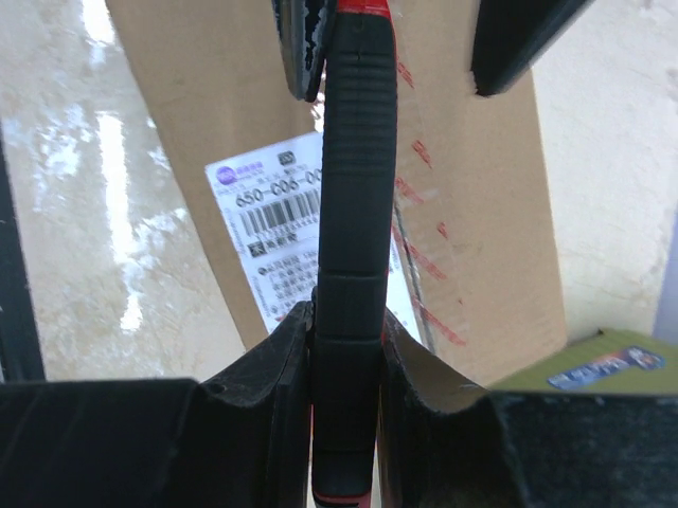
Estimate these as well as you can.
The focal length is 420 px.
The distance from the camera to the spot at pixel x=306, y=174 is 19 cm.
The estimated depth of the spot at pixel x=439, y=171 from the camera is 21 cm.
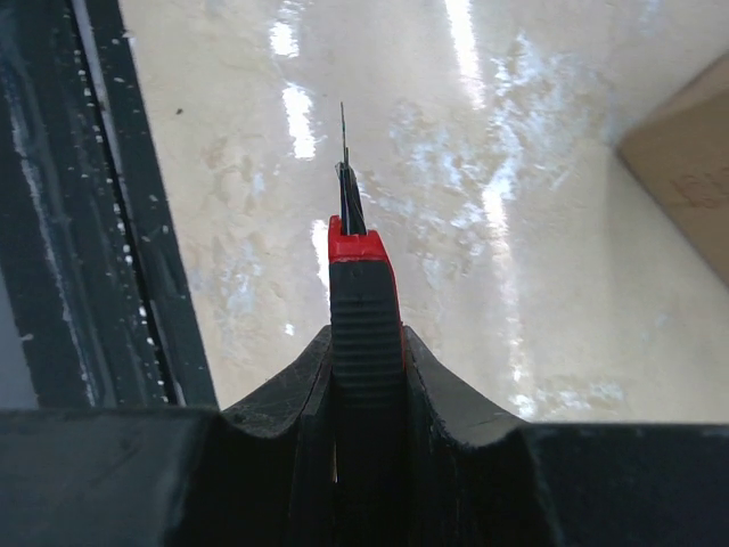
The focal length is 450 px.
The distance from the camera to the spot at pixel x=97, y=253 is 34 cm.
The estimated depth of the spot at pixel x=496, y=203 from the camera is 30 cm.
